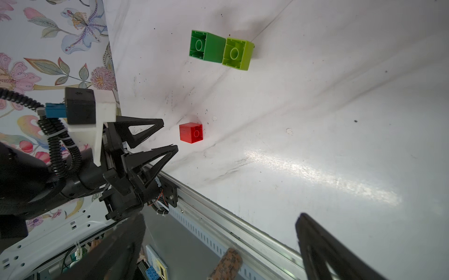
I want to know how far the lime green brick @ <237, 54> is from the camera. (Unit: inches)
8.3 in
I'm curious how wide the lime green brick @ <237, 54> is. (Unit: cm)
3.7 cm
